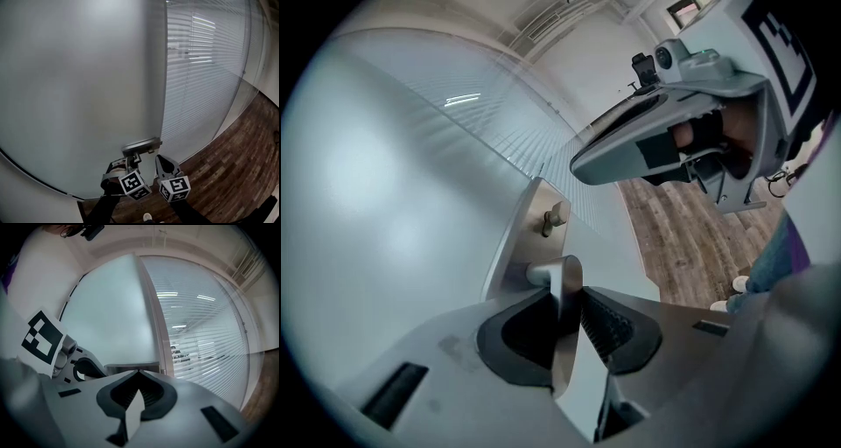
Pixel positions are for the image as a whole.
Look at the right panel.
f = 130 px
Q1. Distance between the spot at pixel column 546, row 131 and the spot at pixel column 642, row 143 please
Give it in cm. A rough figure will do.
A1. A straight line from the spot at pixel column 546, row 131 to the spot at pixel column 642, row 143 would be 69 cm long.

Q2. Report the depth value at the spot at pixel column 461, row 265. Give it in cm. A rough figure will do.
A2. Along the camera's viewing axis, the spot at pixel column 461, row 265 is 16 cm out.

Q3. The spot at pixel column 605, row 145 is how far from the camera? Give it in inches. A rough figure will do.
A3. The spot at pixel column 605, row 145 is at a depth of 3 in.

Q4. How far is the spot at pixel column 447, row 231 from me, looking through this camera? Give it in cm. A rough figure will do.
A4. From the viewpoint of this photo, the spot at pixel column 447, row 231 is 16 cm away.

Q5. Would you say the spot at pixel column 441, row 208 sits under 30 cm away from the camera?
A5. Yes

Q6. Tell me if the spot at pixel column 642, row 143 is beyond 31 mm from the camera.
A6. Yes

